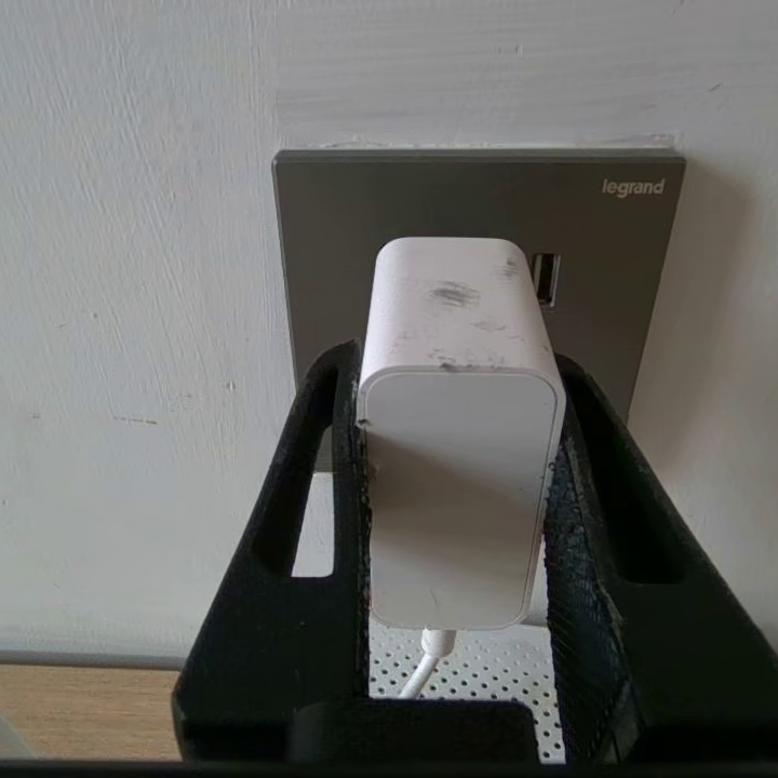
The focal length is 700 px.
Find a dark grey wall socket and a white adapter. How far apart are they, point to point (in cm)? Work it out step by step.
Dark grey wall socket: at (450, 196), depth ≈ 14.3 cm
White adapter: at (461, 432), depth ≈ 10.3 cm
Gap in the image plane ≈ 4.7 cm
Depth gap = 14.3 − 10.3 = 4.0 cm
Distance = √(gap in the image plane² + depth gap²) = √(4.7² + 4.0²) = 6.2 cm
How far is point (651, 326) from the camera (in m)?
0.169
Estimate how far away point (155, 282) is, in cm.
16.9
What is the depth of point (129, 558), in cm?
22.9
